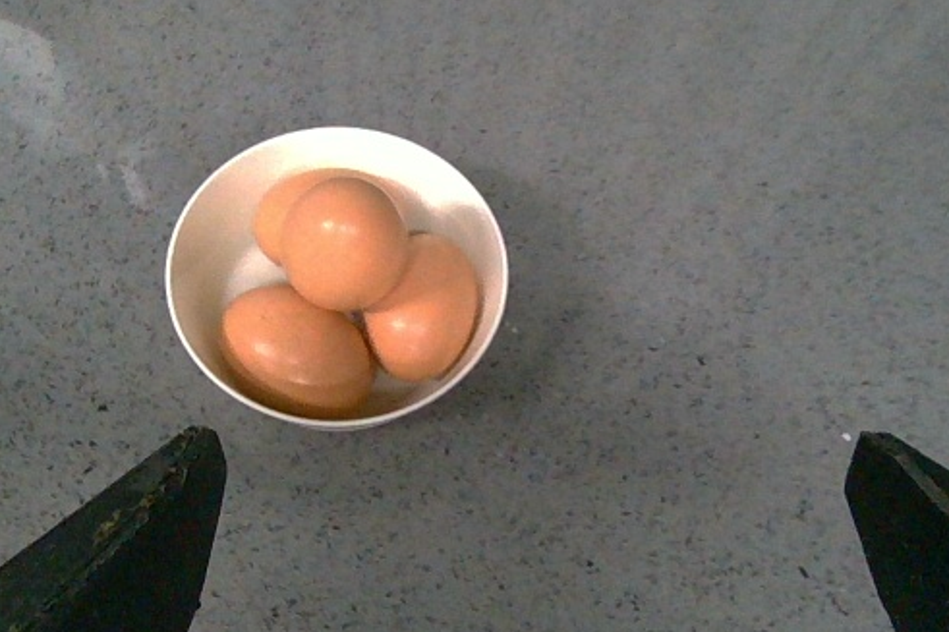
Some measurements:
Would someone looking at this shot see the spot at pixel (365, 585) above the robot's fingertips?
no

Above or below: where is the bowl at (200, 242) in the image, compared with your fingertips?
above

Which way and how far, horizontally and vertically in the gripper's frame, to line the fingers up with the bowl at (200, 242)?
left by 10.3 cm / down by 5.8 cm

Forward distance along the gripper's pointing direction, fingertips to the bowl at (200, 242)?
17.3 cm

